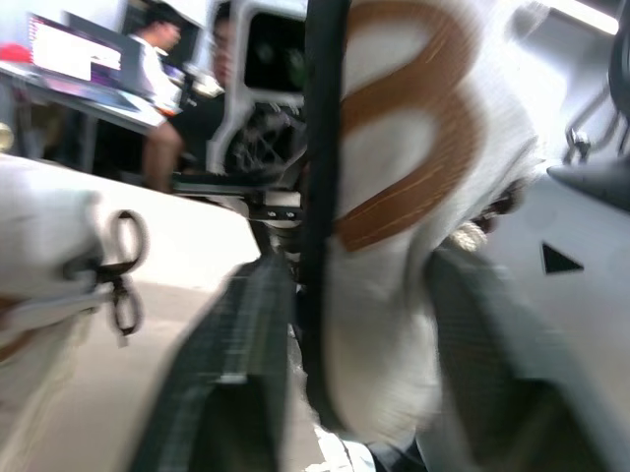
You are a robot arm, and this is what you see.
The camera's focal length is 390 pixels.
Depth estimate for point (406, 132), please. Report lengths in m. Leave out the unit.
0.087
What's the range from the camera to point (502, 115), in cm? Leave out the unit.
8.6
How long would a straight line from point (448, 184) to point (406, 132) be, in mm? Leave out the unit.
15
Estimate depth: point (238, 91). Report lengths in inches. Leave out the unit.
8.0
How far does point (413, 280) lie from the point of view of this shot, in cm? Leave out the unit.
9.3
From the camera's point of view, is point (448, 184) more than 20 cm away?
No
